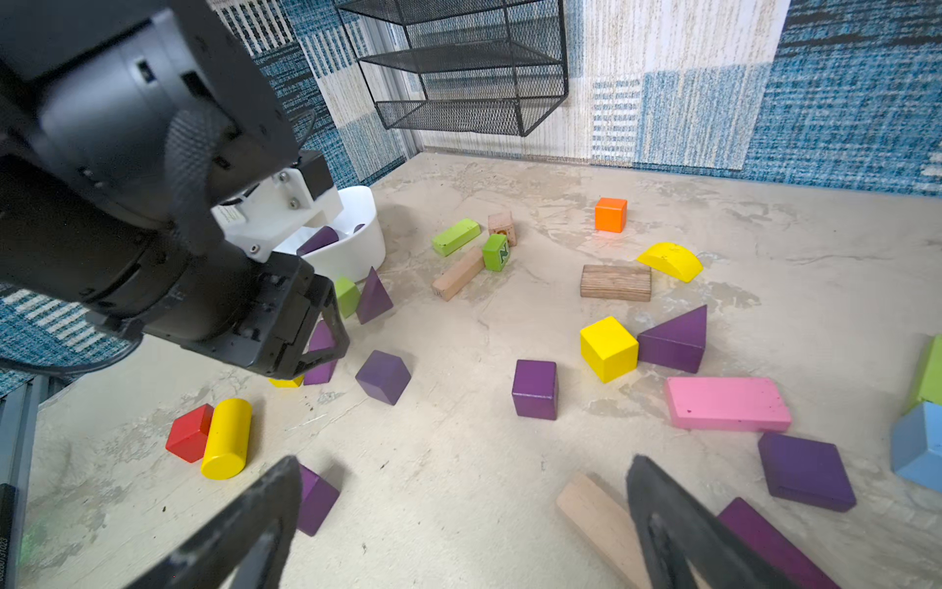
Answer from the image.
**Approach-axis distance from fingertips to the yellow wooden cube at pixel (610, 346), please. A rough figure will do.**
0.14 meters

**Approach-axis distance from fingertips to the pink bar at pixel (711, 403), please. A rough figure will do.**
0.10 meters

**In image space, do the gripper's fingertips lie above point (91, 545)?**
yes

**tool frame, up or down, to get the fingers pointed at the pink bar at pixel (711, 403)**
down

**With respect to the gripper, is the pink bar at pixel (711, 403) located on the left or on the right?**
right

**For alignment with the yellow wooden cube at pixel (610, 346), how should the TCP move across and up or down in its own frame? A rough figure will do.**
0.10 meters right / 0.05 meters down

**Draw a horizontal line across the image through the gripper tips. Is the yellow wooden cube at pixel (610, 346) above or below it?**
above

